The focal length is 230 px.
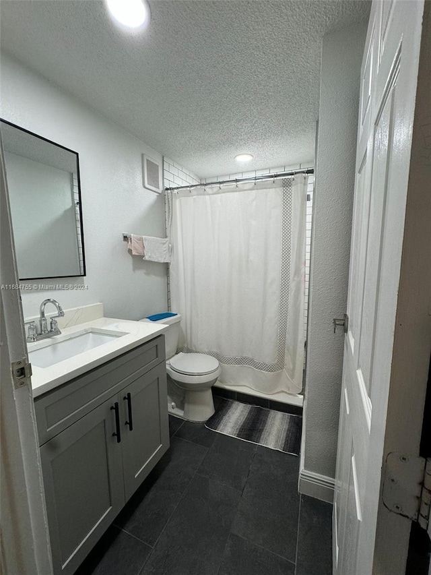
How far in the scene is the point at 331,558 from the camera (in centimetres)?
101

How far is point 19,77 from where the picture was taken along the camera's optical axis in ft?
3.84

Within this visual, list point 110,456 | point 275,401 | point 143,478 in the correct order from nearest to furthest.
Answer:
point 110,456 < point 143,478 < point 275,401

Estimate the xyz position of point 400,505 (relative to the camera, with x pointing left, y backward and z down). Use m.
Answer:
(-0.25, -0.31, 0.29)

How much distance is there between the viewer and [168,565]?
3.25 feet

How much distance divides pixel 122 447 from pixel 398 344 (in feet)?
4.17

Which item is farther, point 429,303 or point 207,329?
point 207,329

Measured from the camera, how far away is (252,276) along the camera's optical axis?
205 cm

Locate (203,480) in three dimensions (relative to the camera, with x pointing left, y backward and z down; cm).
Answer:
(7, -136, 112)

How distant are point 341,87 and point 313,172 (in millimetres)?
686

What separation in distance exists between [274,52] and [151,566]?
93.9 inches

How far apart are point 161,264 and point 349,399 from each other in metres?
1.91

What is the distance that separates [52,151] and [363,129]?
1.55m

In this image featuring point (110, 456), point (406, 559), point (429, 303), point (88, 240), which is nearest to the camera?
point (429, 303)

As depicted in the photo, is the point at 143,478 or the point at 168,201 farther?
the point at 168,201

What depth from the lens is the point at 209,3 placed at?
92cm

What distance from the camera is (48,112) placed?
4.29ft

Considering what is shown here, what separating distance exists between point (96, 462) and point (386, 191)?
1.34 meters

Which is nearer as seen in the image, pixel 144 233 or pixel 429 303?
pixel 429 303

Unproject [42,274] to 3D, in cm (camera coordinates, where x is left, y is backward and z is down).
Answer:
(98, -132, -7)

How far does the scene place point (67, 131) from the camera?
1406 millimetres

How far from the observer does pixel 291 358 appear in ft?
6.58

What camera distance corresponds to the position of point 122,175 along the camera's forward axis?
70.5 inches
